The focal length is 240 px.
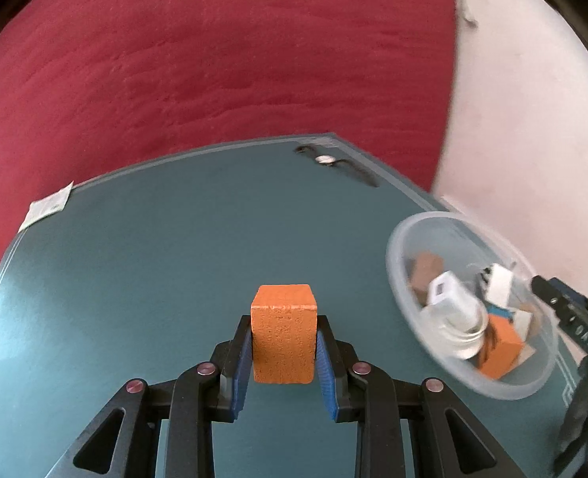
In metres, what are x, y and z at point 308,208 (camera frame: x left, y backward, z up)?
(-0.018, -0.301, 0.038)

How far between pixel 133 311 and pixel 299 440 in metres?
0.168

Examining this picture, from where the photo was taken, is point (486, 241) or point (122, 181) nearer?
point (486, 241)

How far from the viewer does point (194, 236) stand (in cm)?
25.1

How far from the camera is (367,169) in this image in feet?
1.340

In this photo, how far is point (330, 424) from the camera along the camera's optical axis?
0.392 ft

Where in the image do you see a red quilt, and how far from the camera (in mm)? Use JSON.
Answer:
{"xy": [205, 79], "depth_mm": 401}

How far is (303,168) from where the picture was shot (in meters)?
0.392

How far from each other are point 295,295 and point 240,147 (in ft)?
1.390

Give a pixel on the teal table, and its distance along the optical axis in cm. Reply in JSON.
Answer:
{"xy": [166, 257], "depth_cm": 22.5}

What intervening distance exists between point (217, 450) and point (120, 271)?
7.66 inches

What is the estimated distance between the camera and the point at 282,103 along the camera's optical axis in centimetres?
49.3

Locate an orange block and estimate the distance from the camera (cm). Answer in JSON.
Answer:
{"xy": [283, 333], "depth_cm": 10.1}

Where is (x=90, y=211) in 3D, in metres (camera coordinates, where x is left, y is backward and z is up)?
(0.322, -0.289, 0.052)

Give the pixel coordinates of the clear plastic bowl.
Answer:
(403,234)

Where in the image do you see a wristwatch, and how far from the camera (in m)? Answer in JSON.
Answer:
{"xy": [335, 162], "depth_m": 0.402}

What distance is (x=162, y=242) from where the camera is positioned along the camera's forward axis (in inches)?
9.52

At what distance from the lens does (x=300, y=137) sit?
531 millimetres

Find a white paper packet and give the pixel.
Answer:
[46, 207]

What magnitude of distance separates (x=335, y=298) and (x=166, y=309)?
14.3cm

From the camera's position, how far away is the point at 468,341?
141 millimetres

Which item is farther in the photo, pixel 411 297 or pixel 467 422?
pixel 411 297

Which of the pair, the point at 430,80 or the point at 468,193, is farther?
the point at 468,193
